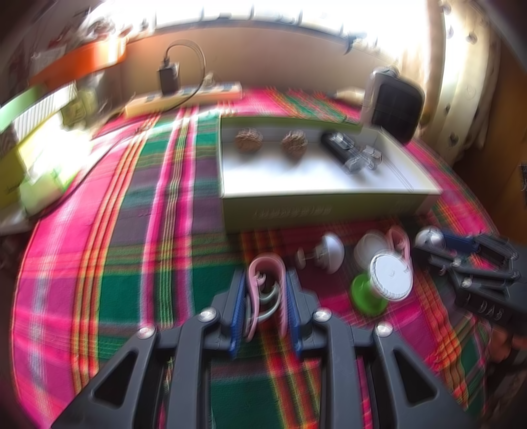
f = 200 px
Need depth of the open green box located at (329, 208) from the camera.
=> 14.6cm.
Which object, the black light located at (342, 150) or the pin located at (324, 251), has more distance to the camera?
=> The black light.
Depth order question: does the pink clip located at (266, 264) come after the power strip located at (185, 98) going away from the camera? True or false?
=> False.
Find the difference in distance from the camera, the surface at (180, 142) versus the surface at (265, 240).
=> 8.3cm.
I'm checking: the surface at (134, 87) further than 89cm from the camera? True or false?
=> False.
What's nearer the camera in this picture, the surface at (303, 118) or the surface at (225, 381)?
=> The surface at (225, 381).
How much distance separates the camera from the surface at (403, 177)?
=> 22.6cm.
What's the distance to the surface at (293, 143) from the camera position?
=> 20.4cm.
